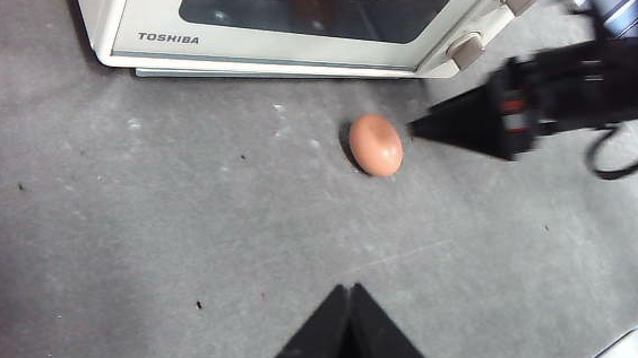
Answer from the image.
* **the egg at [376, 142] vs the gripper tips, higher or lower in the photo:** Higher.
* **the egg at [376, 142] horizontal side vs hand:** Right.
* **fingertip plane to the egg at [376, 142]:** 33 centimetres.
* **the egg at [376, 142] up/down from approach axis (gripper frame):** Down 6 centimetres.
